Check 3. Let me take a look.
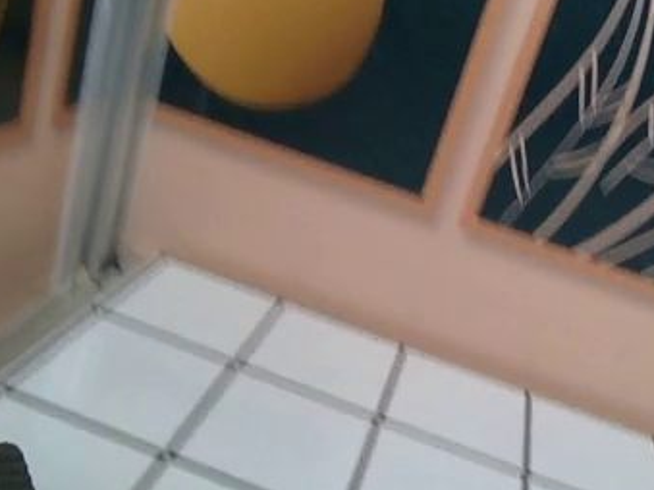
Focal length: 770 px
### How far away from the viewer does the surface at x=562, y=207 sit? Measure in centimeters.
52.9 cm

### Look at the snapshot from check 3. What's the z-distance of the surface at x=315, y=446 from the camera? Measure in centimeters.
45.8 cm

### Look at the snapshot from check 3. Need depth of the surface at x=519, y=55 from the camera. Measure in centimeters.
50.1 cm

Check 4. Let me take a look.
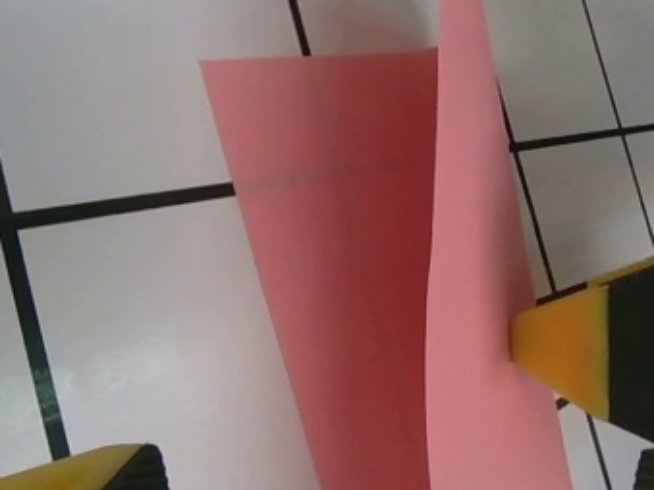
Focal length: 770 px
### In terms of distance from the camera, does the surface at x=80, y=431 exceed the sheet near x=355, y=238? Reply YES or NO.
NO

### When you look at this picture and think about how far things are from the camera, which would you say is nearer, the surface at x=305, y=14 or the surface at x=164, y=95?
the surface at x=164, y=95

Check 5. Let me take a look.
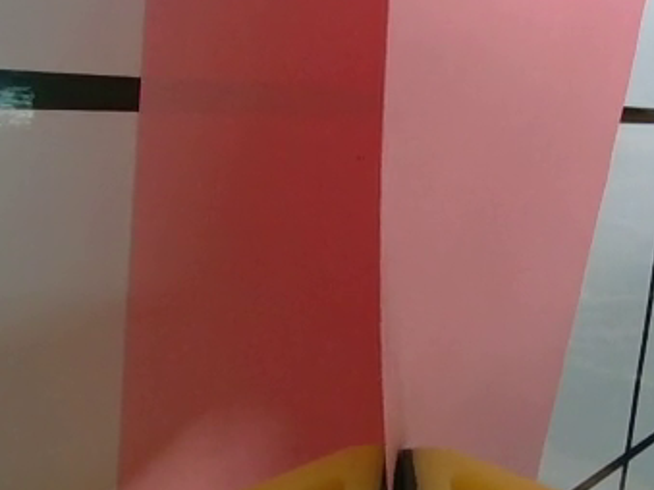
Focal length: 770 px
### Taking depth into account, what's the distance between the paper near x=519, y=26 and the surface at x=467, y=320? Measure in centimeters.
5.7 cm

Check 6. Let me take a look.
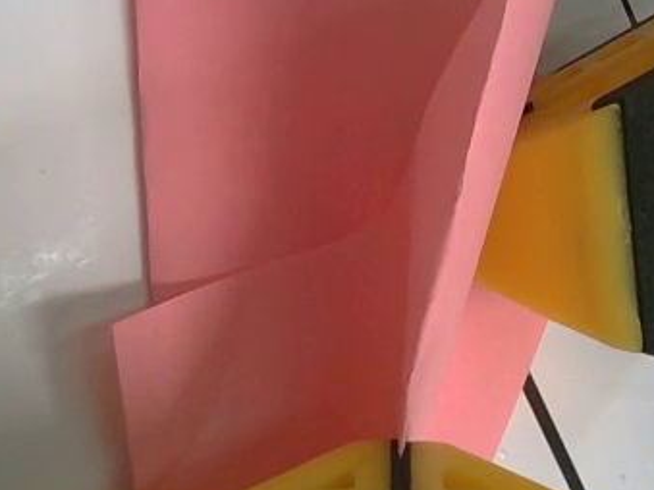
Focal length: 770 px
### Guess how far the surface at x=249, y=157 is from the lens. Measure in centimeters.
11.0 cm

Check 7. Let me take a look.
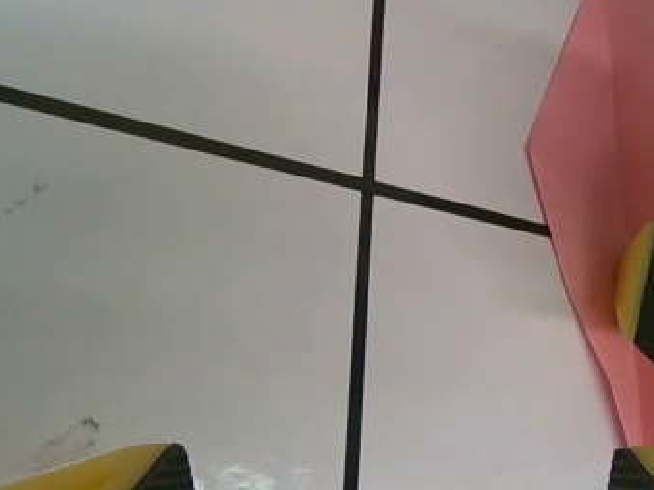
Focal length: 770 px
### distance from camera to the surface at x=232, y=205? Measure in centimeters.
18.5 cm

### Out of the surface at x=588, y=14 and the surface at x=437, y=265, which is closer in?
the surface at x=437, y=265

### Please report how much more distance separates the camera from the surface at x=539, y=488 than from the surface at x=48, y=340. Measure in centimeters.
4.9 cm

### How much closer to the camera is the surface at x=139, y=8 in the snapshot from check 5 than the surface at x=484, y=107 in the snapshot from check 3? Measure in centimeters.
43.1 cm

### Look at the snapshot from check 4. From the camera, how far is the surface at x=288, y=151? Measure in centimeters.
22.3 cm

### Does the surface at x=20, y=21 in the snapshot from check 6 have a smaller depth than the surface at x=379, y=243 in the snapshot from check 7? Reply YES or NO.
YES

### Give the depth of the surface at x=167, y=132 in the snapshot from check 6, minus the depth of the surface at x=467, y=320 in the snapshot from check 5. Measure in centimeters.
-4.6 cm

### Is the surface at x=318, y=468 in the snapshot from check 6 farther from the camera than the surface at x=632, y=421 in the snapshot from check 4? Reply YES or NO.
NO

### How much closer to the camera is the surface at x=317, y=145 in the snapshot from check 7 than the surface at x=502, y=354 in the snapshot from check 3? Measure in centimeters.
37.9 cm

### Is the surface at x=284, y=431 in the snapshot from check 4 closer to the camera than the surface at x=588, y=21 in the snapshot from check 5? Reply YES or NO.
NO

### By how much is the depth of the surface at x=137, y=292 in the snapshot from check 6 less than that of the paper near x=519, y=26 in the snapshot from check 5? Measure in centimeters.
4.2 cm

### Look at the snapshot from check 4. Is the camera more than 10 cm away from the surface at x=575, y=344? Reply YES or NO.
YES

